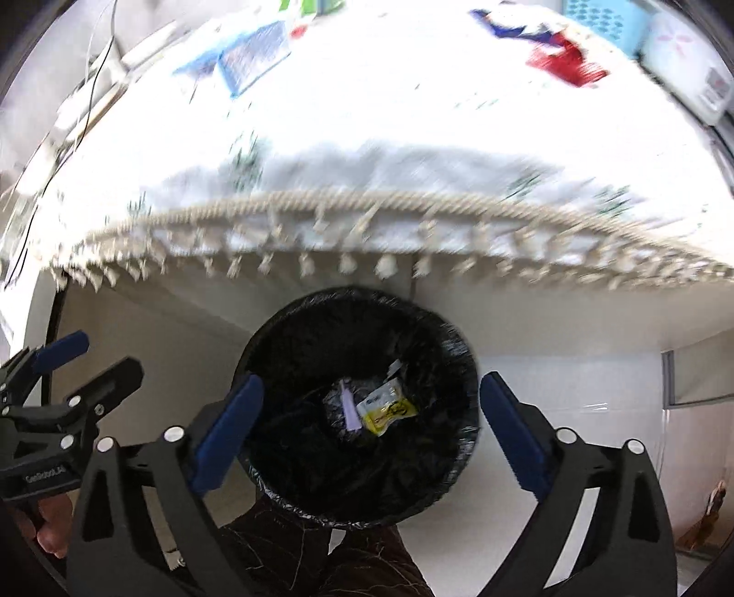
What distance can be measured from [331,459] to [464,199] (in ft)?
1.359

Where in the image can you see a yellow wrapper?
(388, 408)

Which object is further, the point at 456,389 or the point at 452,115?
the point at 456,389

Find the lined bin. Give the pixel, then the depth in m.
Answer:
[293, 478], 0.298 m

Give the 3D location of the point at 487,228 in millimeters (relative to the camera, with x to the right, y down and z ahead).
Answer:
(66, -41, 153)

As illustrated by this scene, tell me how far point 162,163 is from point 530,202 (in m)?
0.229

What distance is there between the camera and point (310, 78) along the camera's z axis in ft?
0.466

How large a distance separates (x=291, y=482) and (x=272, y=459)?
3.8 cm

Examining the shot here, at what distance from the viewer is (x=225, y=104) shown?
146 millimetres

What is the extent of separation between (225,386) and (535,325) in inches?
27.74

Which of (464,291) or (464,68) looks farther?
(464,291)

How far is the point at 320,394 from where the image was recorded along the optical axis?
48.9cm

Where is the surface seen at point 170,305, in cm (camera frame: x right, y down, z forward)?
(-38.5, 1.2, 43.6)

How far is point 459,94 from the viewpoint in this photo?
0.402ft

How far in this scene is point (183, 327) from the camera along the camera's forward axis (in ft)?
1.559

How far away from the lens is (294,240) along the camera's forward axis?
17.5cm

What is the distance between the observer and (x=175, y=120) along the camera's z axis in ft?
0.510

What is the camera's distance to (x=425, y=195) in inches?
5.27

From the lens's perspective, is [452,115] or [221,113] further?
[221,113]
